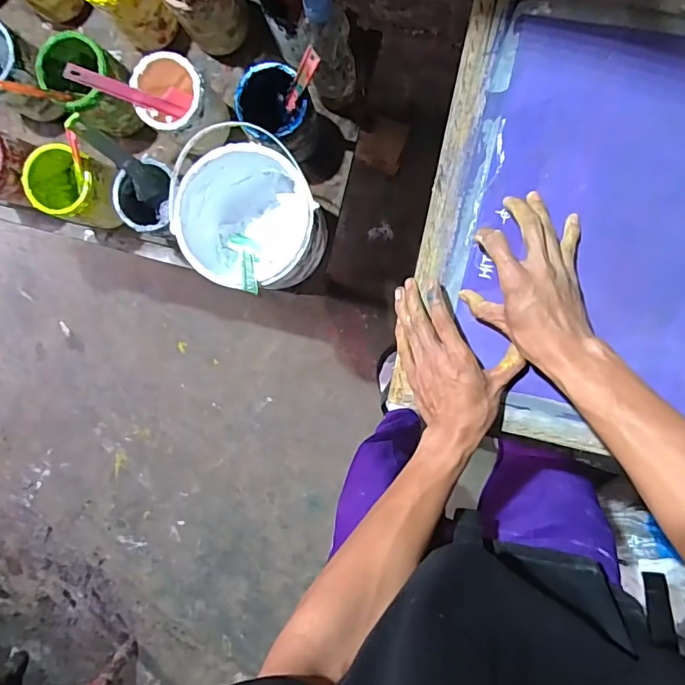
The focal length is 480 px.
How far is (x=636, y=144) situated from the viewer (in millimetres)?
468

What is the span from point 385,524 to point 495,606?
0.11m

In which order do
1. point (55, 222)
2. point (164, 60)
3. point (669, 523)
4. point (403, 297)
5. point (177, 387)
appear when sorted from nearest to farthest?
point (669, 523) → point (403, 297) → point (164, 60) → point (55, 222) → point (177, 387)

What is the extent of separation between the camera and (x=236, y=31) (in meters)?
0.79

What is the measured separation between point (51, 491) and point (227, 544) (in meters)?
0.59

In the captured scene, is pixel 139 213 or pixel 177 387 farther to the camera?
pixel 177 387

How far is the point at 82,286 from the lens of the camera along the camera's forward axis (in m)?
1.48

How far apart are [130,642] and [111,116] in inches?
67.94

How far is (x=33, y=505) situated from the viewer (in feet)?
5.19

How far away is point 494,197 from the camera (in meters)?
0.50

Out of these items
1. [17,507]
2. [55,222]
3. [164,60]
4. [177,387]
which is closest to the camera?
[164,60]

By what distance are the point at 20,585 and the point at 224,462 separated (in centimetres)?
98.5

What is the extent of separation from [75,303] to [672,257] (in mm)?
1536

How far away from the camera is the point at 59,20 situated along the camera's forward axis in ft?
2.76

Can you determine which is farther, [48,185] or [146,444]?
[146,444]

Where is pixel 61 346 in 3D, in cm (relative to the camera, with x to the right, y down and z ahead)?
(-86.7, 1.1, 149.4)

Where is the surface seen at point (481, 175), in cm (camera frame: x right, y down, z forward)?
(14.3, -17.1, 49.7)

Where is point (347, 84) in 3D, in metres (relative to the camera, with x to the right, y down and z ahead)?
(0.008, -0.382, 0.717)

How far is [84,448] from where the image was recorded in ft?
5.01

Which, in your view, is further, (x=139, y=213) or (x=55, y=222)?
(x=55, y=222)

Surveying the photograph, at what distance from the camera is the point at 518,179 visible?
1.616ft

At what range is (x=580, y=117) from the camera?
0.47 meters

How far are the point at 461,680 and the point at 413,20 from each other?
3.773ft
